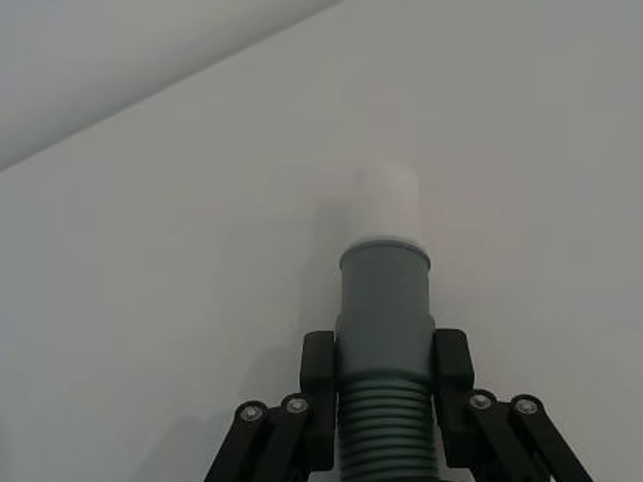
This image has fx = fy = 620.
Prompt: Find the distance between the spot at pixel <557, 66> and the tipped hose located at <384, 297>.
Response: About 15.0 cm.

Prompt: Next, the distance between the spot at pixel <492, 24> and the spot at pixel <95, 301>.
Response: About 20.9 cm.

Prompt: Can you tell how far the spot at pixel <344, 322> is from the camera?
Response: About 17.0 cm.

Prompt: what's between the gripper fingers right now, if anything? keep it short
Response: a grey-green ribbed hose with a smooth end

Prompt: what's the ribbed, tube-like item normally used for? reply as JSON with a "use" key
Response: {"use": "carrying air or fluid"}

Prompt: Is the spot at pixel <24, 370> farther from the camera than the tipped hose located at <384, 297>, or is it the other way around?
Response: The spot at pixel <24, 370>.

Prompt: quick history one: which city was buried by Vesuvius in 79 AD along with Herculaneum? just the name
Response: Pompeii

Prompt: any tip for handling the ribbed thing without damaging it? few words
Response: grip the smooth cuff, don't crush it

